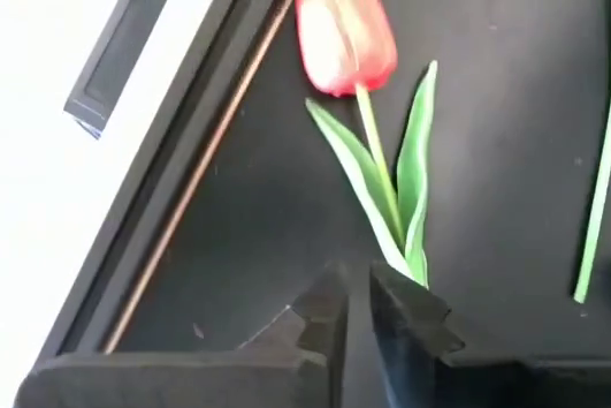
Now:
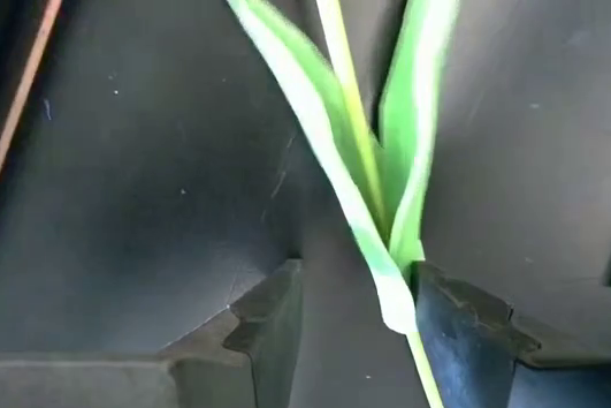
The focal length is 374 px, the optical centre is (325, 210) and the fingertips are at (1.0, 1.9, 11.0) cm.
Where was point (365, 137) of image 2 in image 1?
[389, 187]
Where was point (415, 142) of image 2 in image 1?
[418, 189]
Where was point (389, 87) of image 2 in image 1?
[400, 158]
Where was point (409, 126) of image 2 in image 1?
[413, 179]
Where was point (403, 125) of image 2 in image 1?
[410, 180]
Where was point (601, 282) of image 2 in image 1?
[565, 292]
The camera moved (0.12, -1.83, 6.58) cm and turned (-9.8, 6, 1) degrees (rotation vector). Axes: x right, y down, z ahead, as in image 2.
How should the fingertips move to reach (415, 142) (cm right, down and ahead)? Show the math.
Same point in image 1: (418, 189)
Lens distortion: small
With the camera's turn undone = (418, 189) rotated by (9.8, -6, -1) degrees = (378, 123)
Parallax in x = 378 - 415 = -37 px
Pixels from centre = 378 - 325 = 53 px
Depth = (focal length * move right - pixels from centre * move ahead) / parallax = (374 * 0.12 - 53 * 6.58) / (-37) = (44.88 - 348.74) / (-37) = -303.86 / (-37) = 8.2 cm
Right of the camera = (x - centre x) * depth / focal length = (415 - 325) * 8.2 / 374 = 2.0 cm
Down from the camera = (y - centre y) * depth / focal length = (142 - 210) * 8.2 / 374 = -1.5 cm
From the fingertips = (right, down, depth) - fingertips = (2.0, -1.5, 8.2) - (1.0, 1.9, 11.0) = (1.0, -3.4, -2.8) cm
Would the fingertips close on that exact spot? no
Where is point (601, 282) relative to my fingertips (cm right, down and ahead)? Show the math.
Same point in image 1: (565, 292)
Lens distortion: small
With the camera's turn undone = (565, 292) rotated by (9.8, -6, -1) degrees = (510, 220)
Parallax in x = 510 - 601 = -91 px
Pixels from centre = 510 - 325 = 185 px
Depth = (focal length * move right - pixels from centre * move ahead) / parallax = (374 * 0.12 - 185 * 6.58) / (-91) = (44.88 - 1217.3) / (-91) = -1172.42 / (-91) = 12.9 cm
Right of the camera = (x - centre x) * depth / focal length = (601 - 325) * 12.9 / 374 = 9.5 cm
Down from the camera = (y - centre y) * depth / focal length = (282 - 210) * 12.9 / 374 = 2.5 cm
From the fingertips = (right, down, depth) - fingertips = (9.5, 2.5, 12.9) - (1.0, 1.9, 11.0) = (8.5, 0.6, 1.9) cm
Would the fingertips close on that exact spot? no
